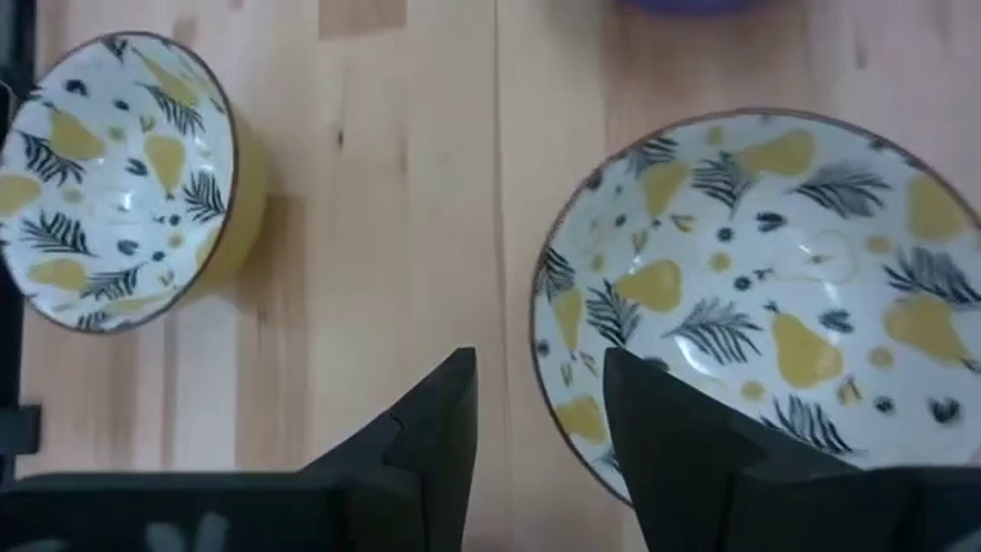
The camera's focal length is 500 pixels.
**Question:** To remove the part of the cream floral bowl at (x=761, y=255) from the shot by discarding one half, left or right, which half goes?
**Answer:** right

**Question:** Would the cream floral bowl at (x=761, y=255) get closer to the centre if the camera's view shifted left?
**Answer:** no

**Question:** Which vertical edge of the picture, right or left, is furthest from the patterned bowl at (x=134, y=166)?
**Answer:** right

